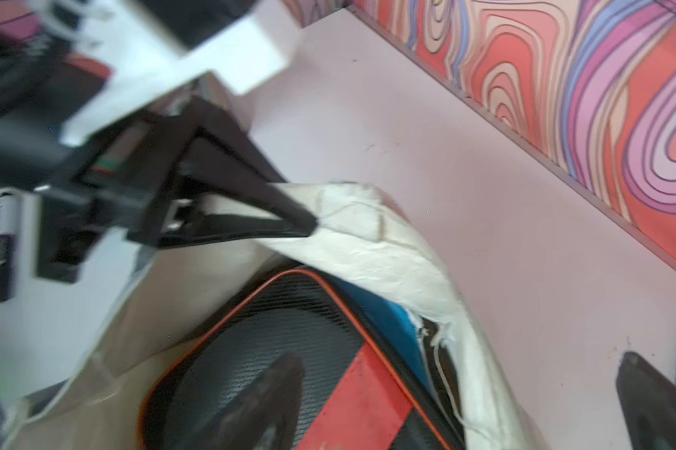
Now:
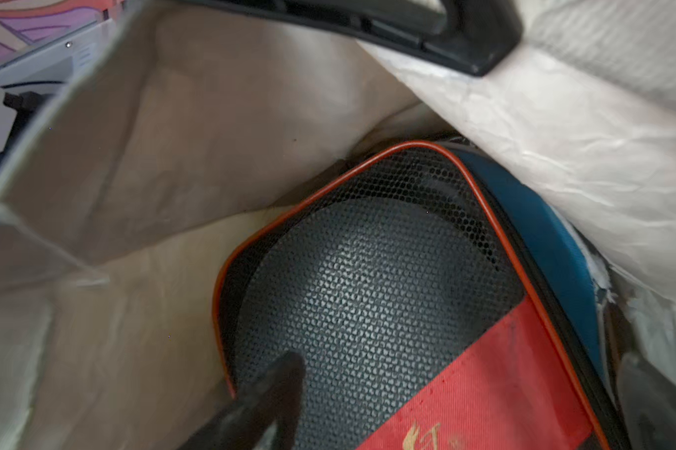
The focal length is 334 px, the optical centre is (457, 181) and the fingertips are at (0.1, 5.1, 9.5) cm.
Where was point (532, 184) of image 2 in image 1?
[345, 279]
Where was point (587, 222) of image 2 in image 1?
[377, 291]
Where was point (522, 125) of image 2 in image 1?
[330, 253]
